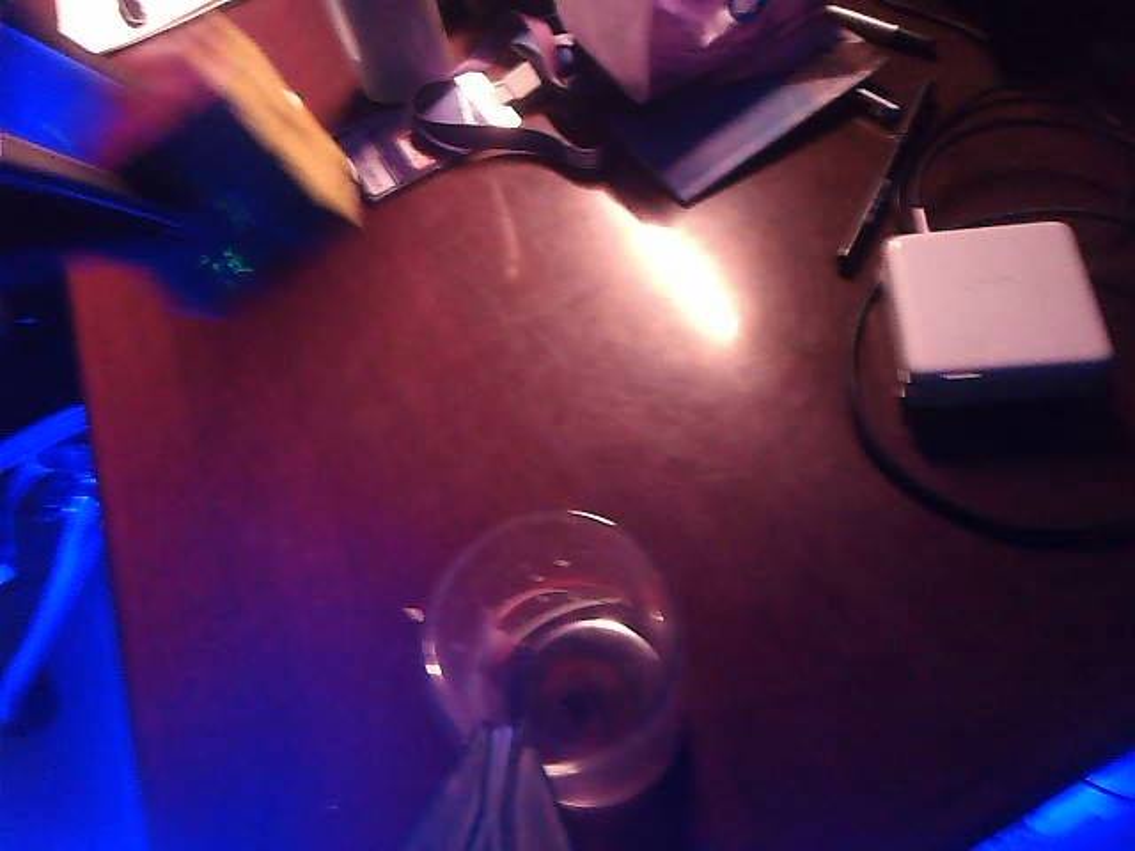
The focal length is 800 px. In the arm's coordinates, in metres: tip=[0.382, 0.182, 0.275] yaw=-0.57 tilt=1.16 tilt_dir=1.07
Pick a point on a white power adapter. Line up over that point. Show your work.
White power adapter: at (994, 316)
Going straight down, the gripper lands: below the image
Error right in the image: about 0.154 m
Error up in the image: about 0.210 m
Image right, in the arm's axes = (cos(yaw), sin(yaw)) = (cos(-0.57), sin(-0.57)) = (0.842, -0.540)
Image up, in the arm's axes = (-sin(yaw), cos(yaw)) = (0.540, 0.842)
Move = error right * image right + error up * image up = 0.154 * (0.842, -0.540) + 0.210 * (0.540, 0.842) = (0.243, 0.094) m
New position = tip + move = (0.382, 0.182) + (0.243, 0.094) = (0.625, 0.276) m
Distance to move = sqrt(0.243^2 + 0.094^2) = 0.261 m
Already lined up (within 0.02 m)? 0.261 >= 0.02, so no
